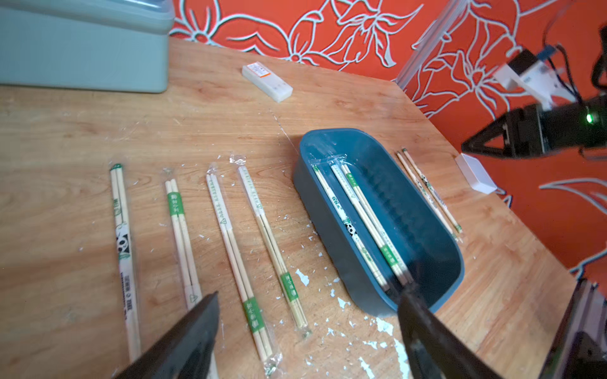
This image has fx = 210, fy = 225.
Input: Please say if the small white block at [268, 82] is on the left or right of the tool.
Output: left
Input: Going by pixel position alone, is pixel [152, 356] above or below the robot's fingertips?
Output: below
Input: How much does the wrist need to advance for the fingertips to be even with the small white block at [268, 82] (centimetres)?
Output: 39.9
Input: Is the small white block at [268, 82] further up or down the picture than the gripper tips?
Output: up
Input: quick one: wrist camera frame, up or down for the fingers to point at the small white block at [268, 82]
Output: up
